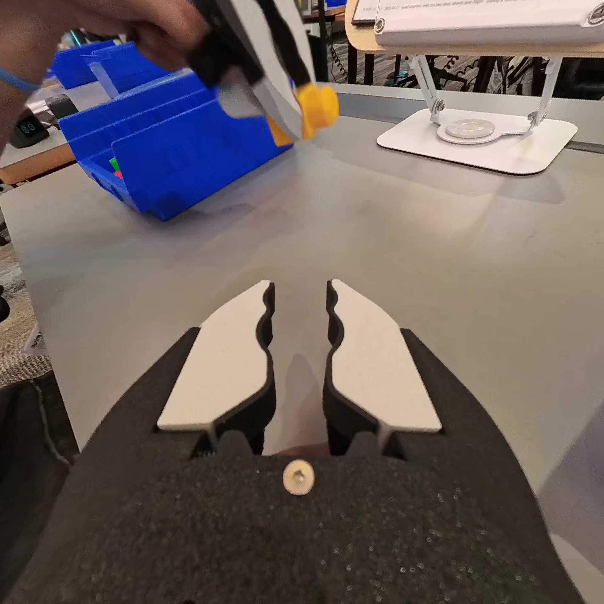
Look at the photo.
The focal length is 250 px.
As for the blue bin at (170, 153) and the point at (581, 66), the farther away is the point at (581, 66).
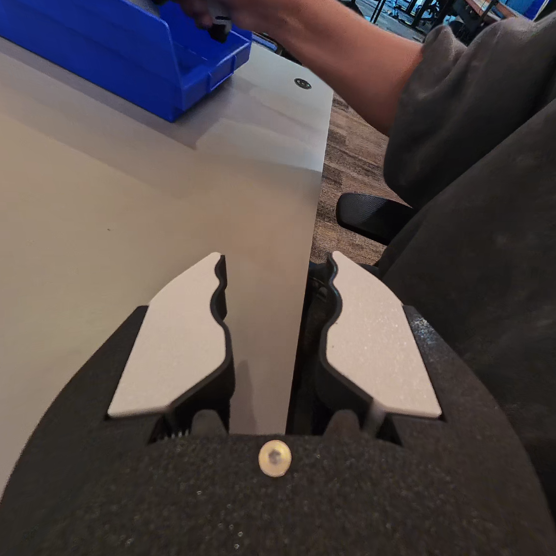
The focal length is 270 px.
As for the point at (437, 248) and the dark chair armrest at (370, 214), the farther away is the dark chair armrest at (370, 214).
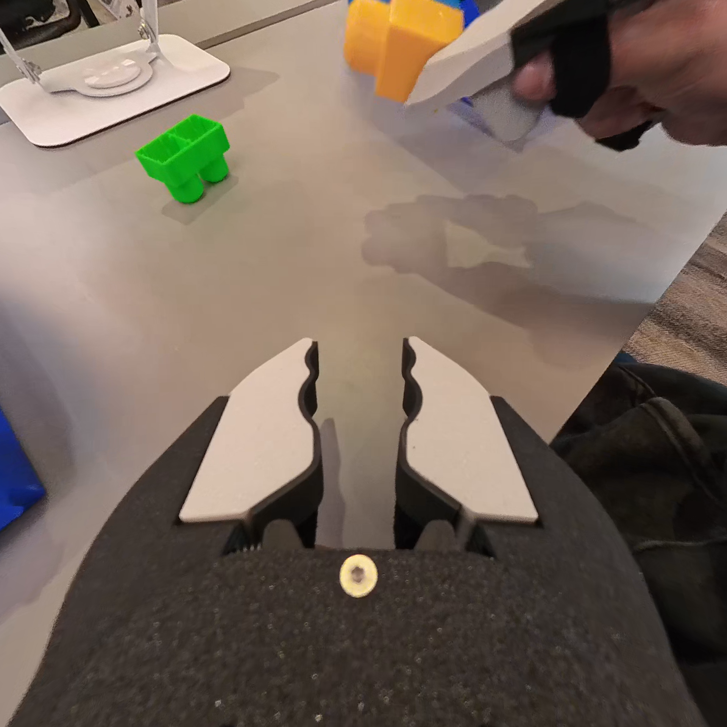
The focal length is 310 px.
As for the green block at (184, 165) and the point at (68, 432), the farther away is the green block at (184, 165).
